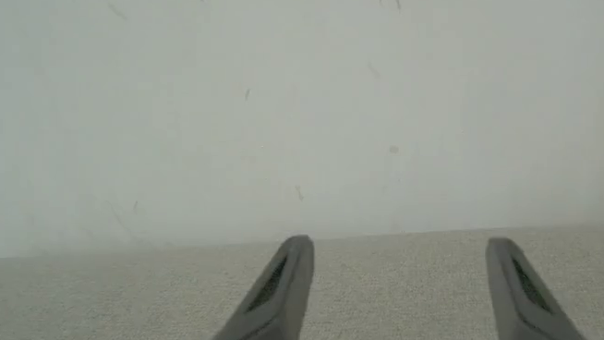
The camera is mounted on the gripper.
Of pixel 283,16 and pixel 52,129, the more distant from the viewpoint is pixel 52,129.
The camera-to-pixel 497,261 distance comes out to 93 millimetres.
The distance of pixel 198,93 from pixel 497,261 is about 497 millimetres.
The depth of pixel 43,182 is 685 millimetres.
